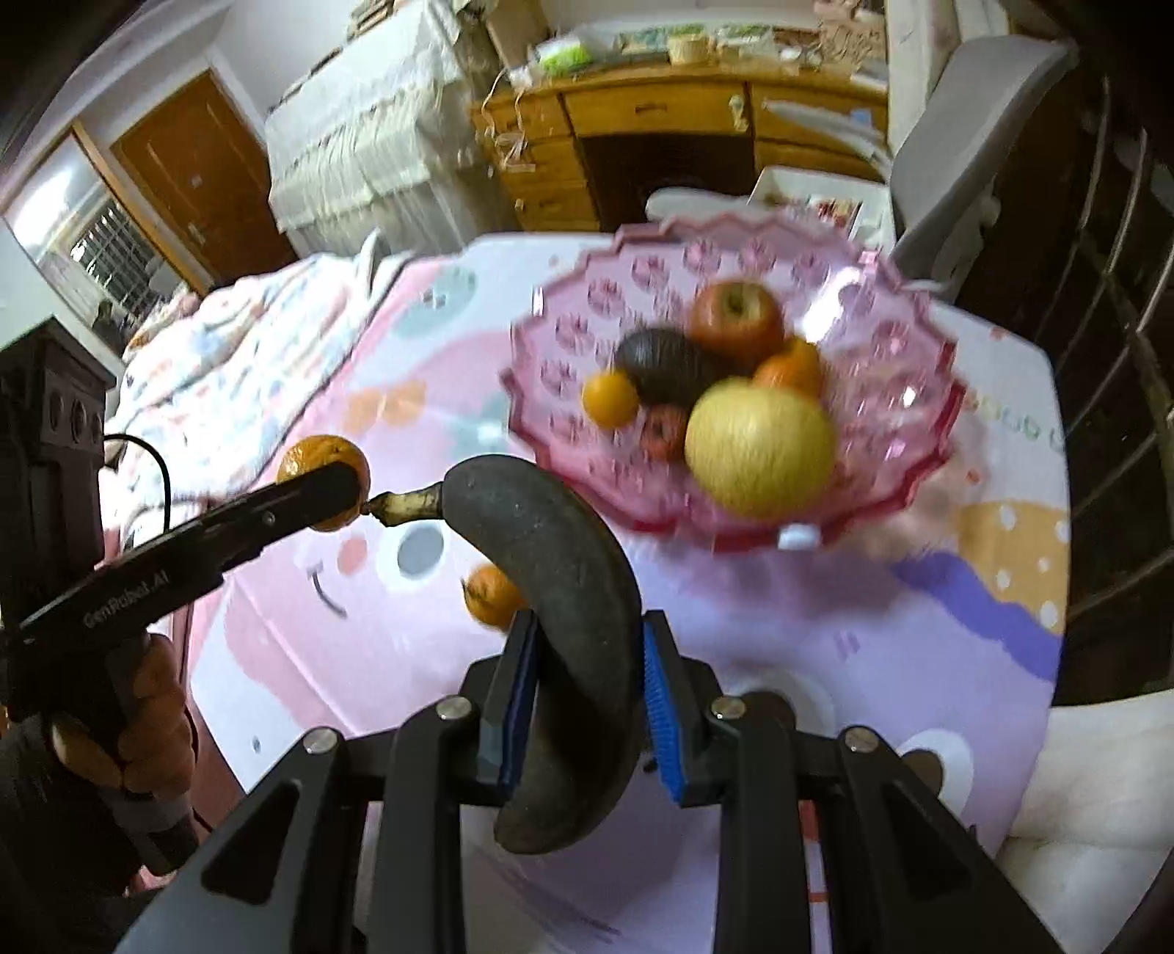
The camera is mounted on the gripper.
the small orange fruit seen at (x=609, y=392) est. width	3 centimeters
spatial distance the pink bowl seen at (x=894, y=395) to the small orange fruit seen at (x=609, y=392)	17 centimeters
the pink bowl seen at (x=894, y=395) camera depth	22 centimeters
